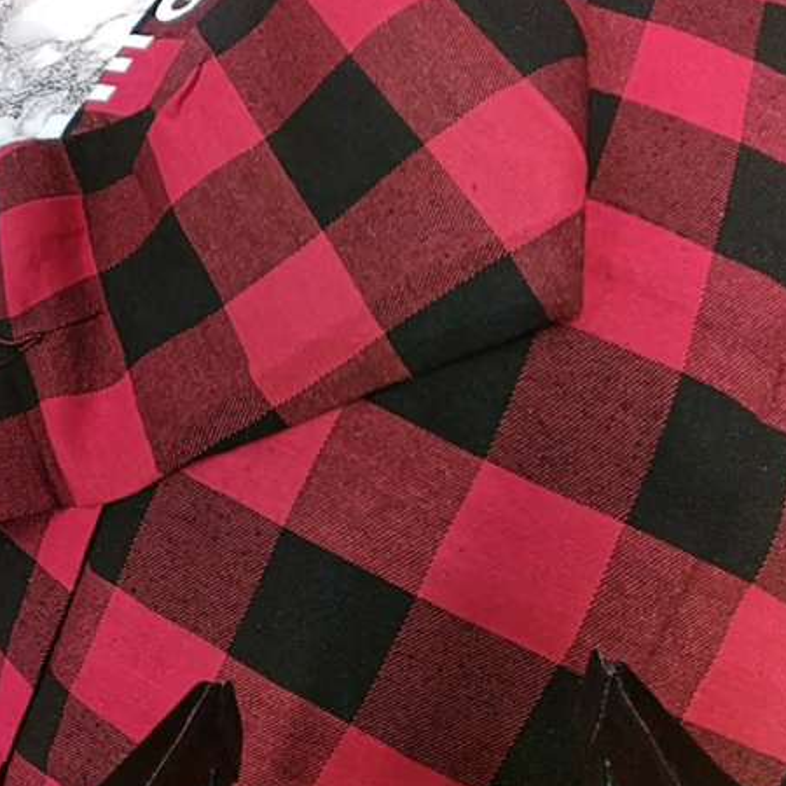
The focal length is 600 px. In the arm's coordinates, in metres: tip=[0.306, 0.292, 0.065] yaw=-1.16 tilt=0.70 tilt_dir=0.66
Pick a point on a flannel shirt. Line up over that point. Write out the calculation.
Flannel shirt: pixel (435, 346)
Going straight down, the gripper lands at: (435, 657)
Gap right in the image ≈ 0.003 m
Gap up in the image ≈ 0.078 m
Image right, in the arm's axes = (cos(yaw), sin(yaw)) = (cos(-1.16), sin(-1.16)) = (0.399, -0.917)
Image up, in the arm's axes = (-sin(yaw), cos(yaw)) = (0.917, 0.399)
Move = gap right * image right + gap up * image up = 0.003 * (0.399, -0.917) + 0.078 * (0.917, 0.399) = (0.073, 0.028) m
New position = tip + move = (0.306, 0.292) + (0.073, 0.028) = (0.379, 0.320) m
Distance to move = sqrt(0.073^2 + 0.028^2) = 0.078 m
Lined up to begin with (within 0.02 m)? 0.078 >= 0.02, so no
